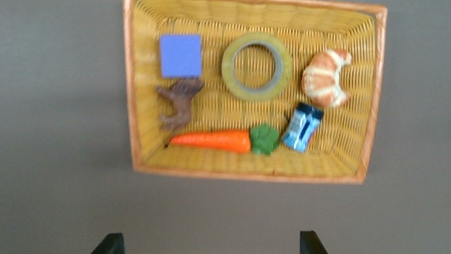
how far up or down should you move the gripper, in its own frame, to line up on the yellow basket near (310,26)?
18.7 cm up.
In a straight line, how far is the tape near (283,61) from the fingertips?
Approximately 37.0 cm.
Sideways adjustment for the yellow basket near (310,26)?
14.3 cm right.
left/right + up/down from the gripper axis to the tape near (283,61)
9.5 cm right / 12.9 cm up.
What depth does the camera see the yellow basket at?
Approximately 49.1 cm.
